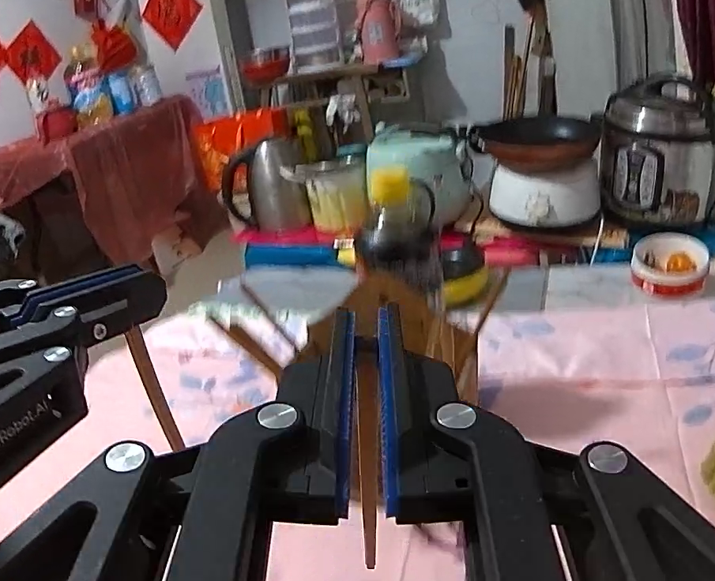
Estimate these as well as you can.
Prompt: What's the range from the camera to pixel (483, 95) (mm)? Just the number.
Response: 2254

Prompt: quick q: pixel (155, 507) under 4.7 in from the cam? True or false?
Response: true

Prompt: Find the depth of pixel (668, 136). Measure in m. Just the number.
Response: 0.705

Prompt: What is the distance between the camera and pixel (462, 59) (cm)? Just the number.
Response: 218.1

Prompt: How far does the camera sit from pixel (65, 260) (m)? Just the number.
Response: 2.311

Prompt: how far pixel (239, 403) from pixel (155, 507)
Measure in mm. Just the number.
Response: 506

